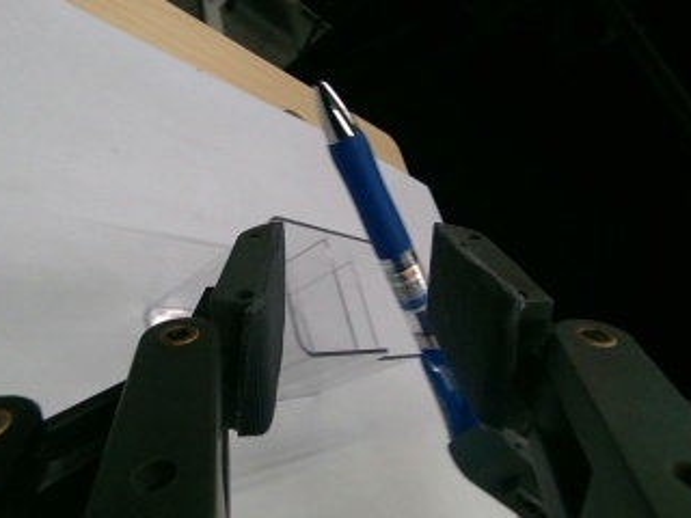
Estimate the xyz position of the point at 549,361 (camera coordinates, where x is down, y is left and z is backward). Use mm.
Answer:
(16, -33, -76)

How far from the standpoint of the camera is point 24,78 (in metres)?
0.25

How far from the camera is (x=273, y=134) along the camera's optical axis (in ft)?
1.37

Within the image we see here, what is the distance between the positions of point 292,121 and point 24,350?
1.067 feet

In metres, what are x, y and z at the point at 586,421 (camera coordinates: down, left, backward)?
(0.021, -0.031, -0.062)

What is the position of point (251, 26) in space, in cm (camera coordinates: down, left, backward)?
(-91.1, 36.9, -181.7)

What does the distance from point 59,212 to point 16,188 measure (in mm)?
21

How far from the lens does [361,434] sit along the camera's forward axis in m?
0.34

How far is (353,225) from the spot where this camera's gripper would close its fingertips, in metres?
0.35

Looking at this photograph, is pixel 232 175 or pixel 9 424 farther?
pixel 232 175

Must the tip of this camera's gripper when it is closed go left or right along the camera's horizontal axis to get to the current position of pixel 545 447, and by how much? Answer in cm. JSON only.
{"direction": "right", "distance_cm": 2.6}

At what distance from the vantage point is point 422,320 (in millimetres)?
159

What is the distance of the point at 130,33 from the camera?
1.182 feet

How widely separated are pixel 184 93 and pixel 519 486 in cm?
33.1

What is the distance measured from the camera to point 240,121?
389 mm

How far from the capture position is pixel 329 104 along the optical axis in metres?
0.14

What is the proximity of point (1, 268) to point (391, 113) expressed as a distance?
1.16 meters

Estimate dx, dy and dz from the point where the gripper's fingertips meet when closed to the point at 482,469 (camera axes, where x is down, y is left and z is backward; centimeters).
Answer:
(6.5, -4.2, -4.9)

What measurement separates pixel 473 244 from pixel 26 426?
0.08 metres

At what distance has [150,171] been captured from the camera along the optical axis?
291 millimetres

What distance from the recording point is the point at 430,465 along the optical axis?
15.37 inches

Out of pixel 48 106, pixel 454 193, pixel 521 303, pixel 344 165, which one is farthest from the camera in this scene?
pixel 454 193

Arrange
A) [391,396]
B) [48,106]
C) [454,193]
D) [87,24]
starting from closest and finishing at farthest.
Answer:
[48,106] → [87,24] → [391,396] → [454,193]

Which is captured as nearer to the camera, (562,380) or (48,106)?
(562,380)

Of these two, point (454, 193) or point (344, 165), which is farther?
point (454, 193)

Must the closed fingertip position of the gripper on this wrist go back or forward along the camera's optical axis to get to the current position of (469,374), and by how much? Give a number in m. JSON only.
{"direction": "back", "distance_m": 0.019}

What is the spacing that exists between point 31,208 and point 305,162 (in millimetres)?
257
